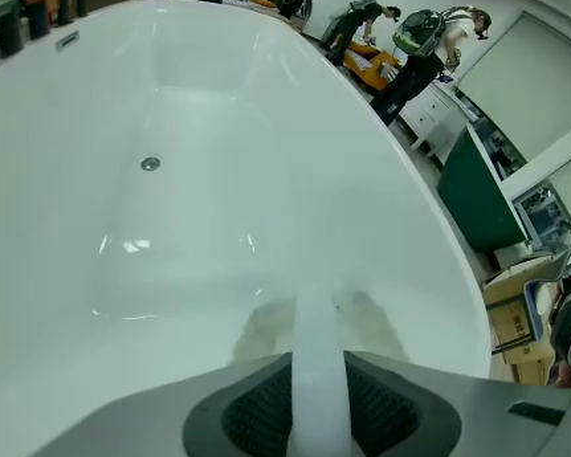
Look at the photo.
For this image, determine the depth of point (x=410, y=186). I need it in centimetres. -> 24.2 centimetres
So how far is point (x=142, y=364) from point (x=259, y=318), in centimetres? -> 29.2 centimetres
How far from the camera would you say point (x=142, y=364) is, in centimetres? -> 33.9 centimetres
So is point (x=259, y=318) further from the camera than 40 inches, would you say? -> No
